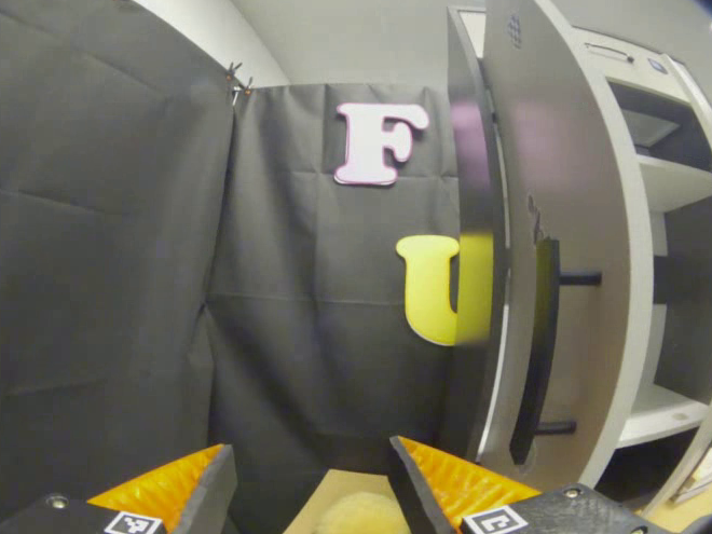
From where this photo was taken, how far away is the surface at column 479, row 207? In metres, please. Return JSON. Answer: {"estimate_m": 0.505}
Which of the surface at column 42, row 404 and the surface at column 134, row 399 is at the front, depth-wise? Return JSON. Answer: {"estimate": "surface at column 42, row 404"}
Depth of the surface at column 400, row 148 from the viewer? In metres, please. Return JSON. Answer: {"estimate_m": 0.990}
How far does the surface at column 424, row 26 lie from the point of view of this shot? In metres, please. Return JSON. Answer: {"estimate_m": 1.954}
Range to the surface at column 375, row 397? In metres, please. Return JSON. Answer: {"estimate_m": 0.859}
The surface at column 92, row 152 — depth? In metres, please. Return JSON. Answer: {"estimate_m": 0.552}
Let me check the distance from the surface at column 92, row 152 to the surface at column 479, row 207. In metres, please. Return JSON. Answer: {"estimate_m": 0.783}
